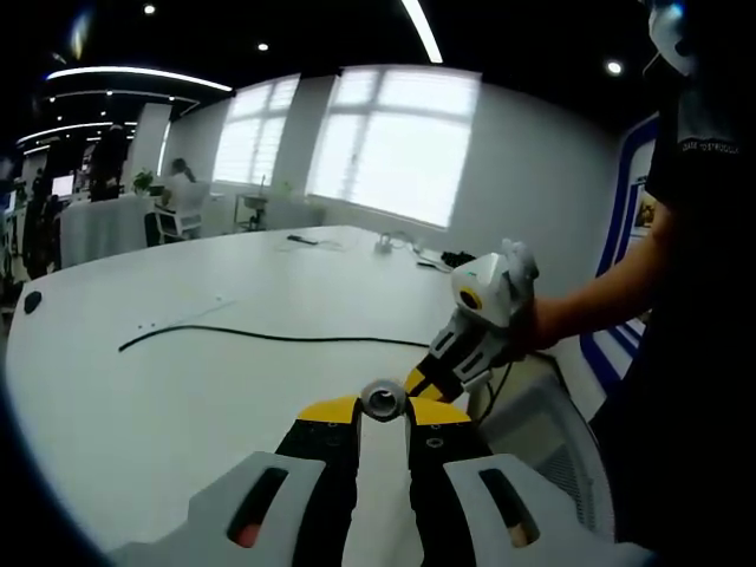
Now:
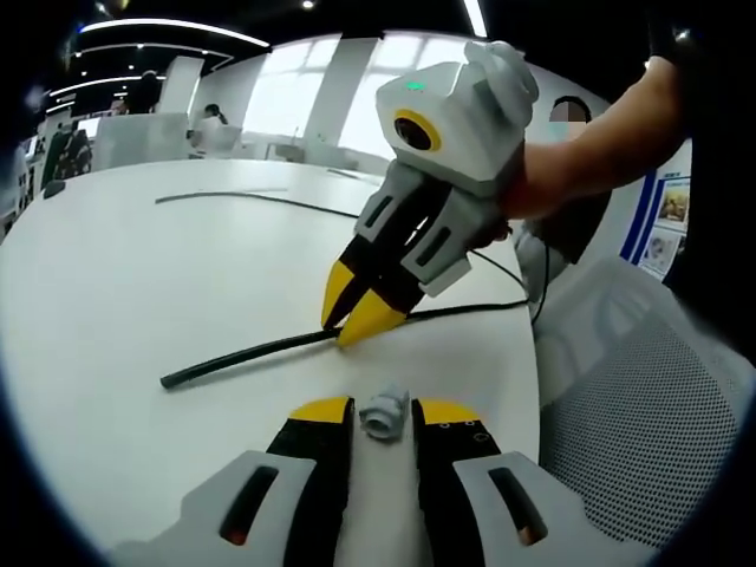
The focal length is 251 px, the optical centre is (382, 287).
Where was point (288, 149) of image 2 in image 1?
[257, 201]
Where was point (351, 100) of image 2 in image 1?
[314, 145]
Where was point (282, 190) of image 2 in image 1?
[231, 304]
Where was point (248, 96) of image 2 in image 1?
[216, 144]
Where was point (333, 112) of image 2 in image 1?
[297, 158]
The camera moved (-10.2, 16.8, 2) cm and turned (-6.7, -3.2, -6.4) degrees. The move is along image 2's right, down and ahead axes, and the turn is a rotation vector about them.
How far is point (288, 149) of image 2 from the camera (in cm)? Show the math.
In image 1: (257, 201)
Lens distortion: too large to triangulate
Depth by eye ≈ 272.2 cm
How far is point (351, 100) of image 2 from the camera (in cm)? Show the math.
In image 1: (314, 145)
Lens distortion: too large to triangulate
Depth by eye ≈ 252.6 cm
